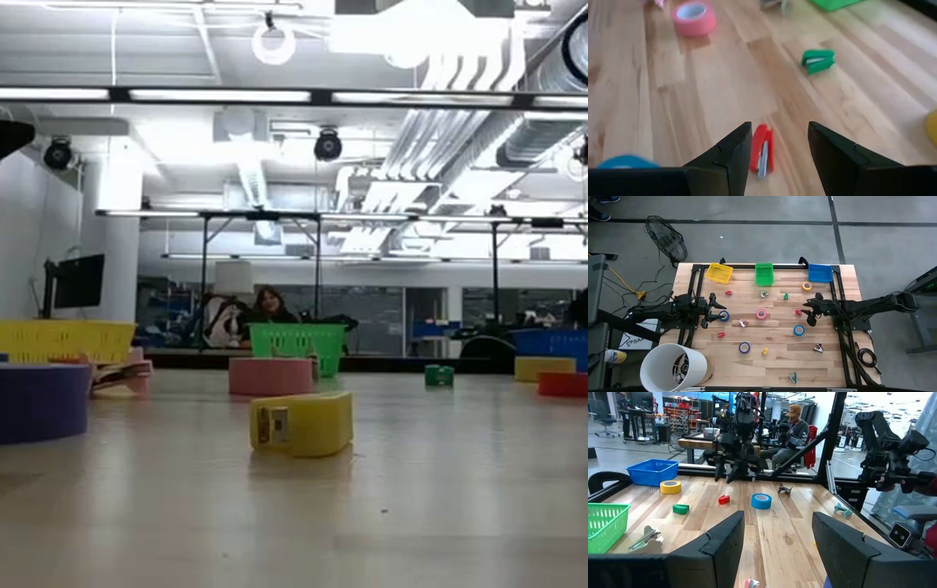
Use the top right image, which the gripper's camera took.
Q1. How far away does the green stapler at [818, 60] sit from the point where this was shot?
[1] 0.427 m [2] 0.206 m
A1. 2

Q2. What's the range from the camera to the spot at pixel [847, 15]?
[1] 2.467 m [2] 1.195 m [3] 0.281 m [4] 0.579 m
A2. 3

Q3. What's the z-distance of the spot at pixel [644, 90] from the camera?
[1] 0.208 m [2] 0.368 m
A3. 1

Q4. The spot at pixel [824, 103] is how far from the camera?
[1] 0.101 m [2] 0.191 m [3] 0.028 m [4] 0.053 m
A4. 2

